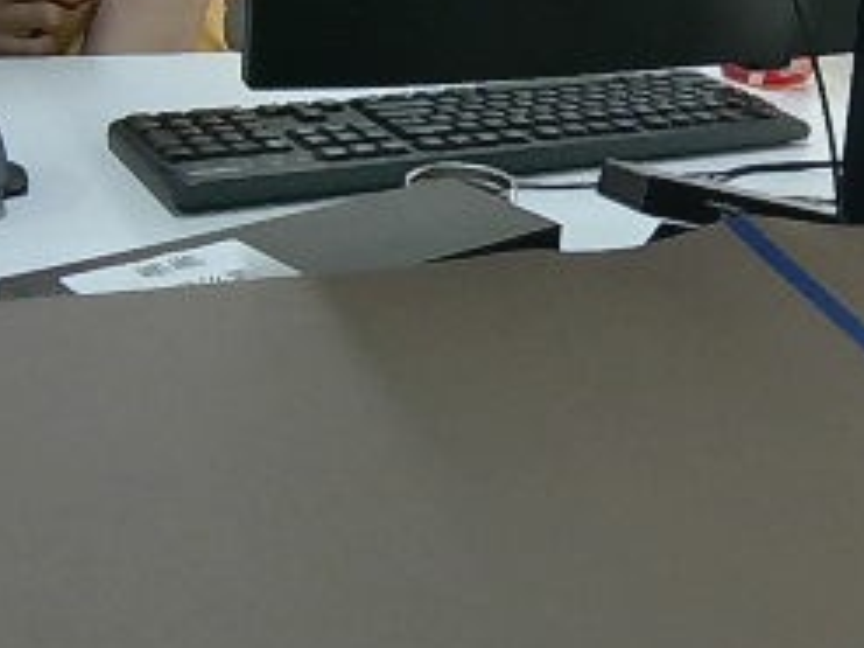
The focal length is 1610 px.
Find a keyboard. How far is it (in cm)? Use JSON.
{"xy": [344, 145], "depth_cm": 95.1}
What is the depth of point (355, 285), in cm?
57.2
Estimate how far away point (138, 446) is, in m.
0.45
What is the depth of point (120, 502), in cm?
41.9
